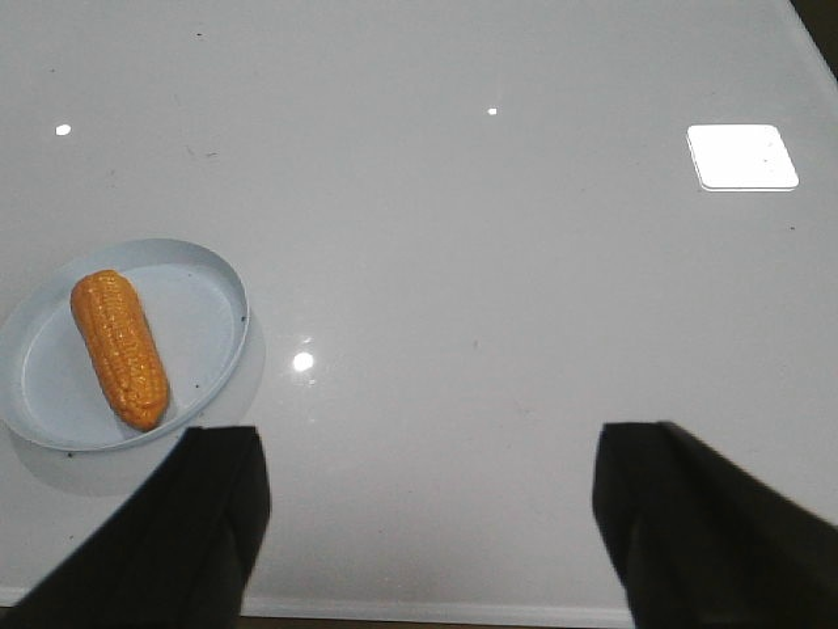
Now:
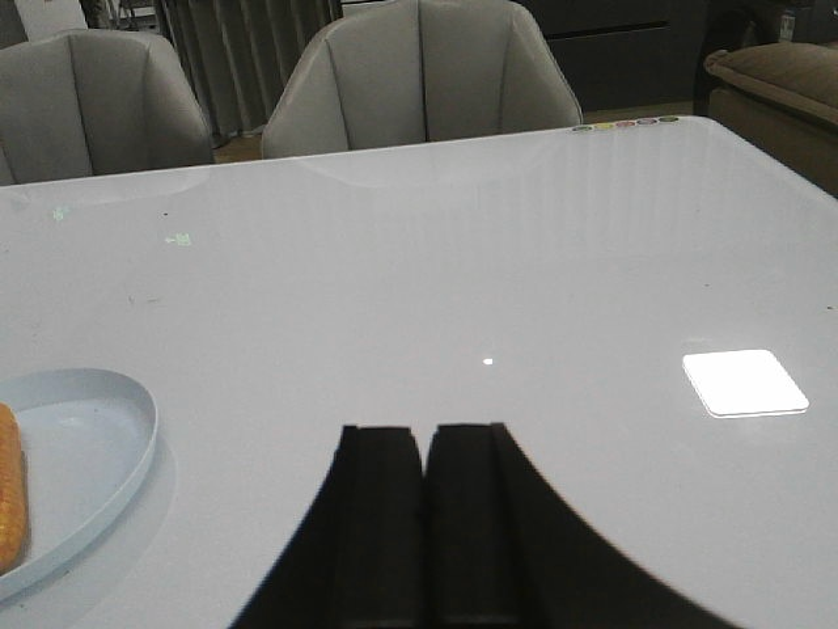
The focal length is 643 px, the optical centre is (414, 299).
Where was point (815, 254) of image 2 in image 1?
[802, 157]
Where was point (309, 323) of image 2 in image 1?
[353, 196]
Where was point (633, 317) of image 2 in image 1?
[630, 217]
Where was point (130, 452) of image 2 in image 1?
[225, 318]
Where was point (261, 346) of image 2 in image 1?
[314, 219]
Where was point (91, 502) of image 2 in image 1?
[206, 359]
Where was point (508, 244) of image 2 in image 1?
[532, 115]
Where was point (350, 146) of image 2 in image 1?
out of view
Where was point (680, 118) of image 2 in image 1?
out of view
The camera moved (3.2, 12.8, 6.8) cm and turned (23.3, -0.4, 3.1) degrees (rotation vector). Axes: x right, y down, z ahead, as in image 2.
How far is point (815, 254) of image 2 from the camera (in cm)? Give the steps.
In image 1: (802, 157)
Lens distortion: small
With the camera's turn undone = (802, 157) rotated by (-23.3, 0.4, -3.1) degrees = (802, 401)
Shift in y = 401 - 254 = 147 px
Pixels from centre = 401 - 299 = 102 px
Depth = (focal length * move down - pixels from centre * move ahead) / shift = (643 * 12.8 - 102 * 6.8) / 147 = (8230.4 - 693.6) / 147 = 7536.8 / 147 = 51.3 cm
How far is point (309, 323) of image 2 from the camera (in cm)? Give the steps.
In image 1: (353, 196)
Lens distortion: small
With the camera's turn undone = (353, 196) rotated by (-23.3, 0.4, -3.1) degrees = (358, 465)
Shift in y = 465 - 323 = 142 px
Pixels from centre = 465 - 299 = 166 px
Depth = (focal length * move down - pixels from centre * move ahead) / shift = (643 * 12.8 - 166 * 6.8) / 142 = (8230.4 - 1128.8) / 142 = 7101.6 / 142 = 50.0 cm
